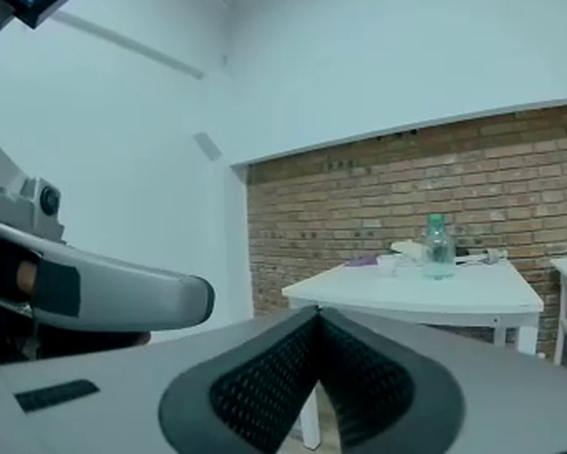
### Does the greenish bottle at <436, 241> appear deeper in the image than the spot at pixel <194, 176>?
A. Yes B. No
B

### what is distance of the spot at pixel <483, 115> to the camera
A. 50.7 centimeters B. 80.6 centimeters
B

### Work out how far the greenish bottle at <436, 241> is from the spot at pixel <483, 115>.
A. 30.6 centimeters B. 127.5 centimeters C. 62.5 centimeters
C

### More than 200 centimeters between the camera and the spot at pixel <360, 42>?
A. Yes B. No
B

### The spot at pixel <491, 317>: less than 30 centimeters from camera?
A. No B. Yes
A

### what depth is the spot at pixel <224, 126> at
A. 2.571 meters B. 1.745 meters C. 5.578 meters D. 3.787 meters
B

